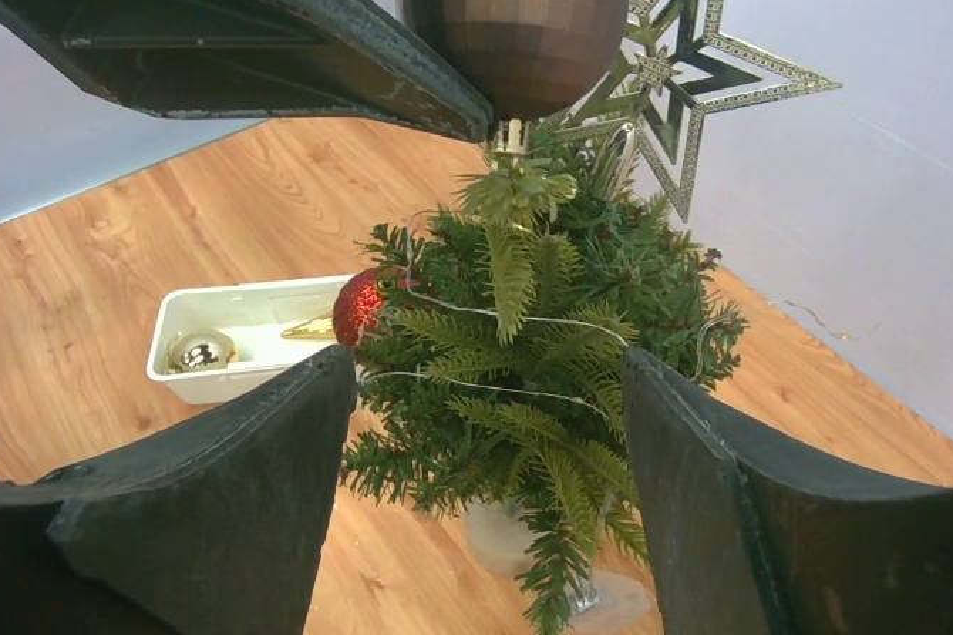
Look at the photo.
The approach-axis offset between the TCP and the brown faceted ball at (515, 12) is 0.03 metres.
